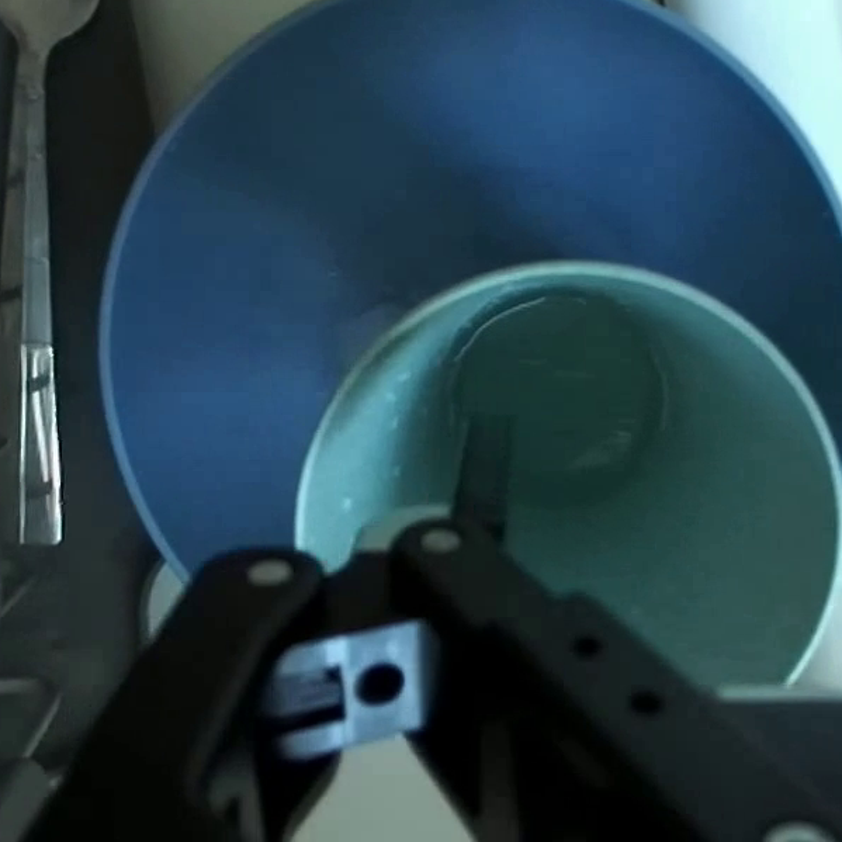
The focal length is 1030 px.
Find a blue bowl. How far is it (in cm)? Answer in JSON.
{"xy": [481, 120], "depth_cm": 25.9}
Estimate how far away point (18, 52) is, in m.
0.258
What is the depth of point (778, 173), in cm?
23.0
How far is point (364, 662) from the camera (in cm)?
11.3
